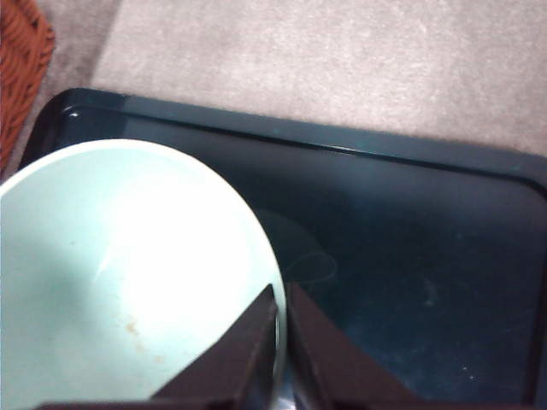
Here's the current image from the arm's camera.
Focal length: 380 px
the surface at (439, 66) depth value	17 cm
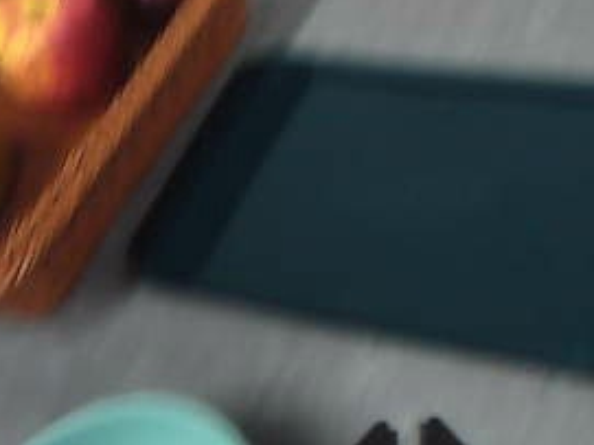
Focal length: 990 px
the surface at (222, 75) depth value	58 cm
